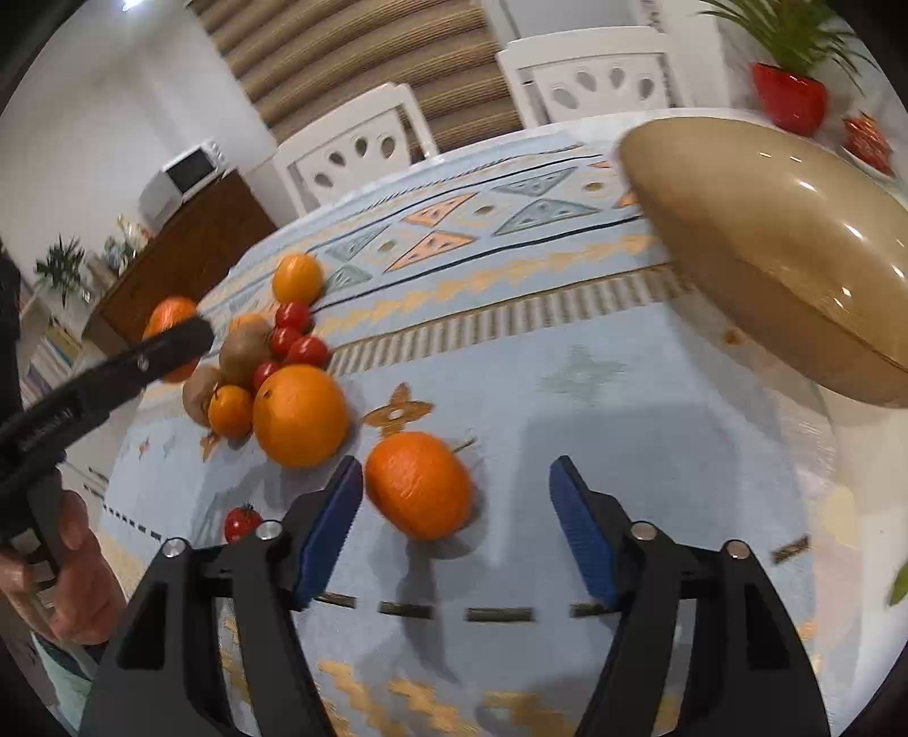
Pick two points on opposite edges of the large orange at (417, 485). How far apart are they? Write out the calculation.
Physical size ≈ 3.3 cm
Edges: (383, 515), (454, 455)
Size in the image = √((454 - 383)² + (515 - 455)²) = 93 px
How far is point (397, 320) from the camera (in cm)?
24.5
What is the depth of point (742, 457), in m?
0.104
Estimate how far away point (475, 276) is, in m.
0.241
